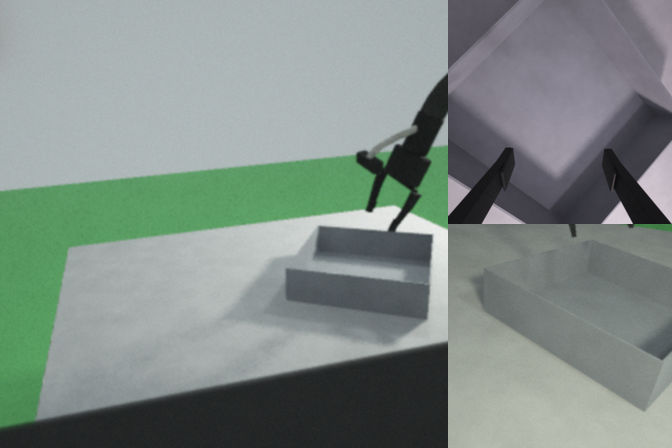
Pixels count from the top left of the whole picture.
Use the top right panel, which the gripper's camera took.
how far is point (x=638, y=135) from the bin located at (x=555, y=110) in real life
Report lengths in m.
0.179 meters
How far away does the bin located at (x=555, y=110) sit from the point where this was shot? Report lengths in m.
0.291 meters
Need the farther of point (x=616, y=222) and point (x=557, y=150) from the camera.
point (x=616, y=222)
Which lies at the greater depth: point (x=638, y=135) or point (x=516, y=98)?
point (x=638, y=135)
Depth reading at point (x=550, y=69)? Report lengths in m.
0.278 meters
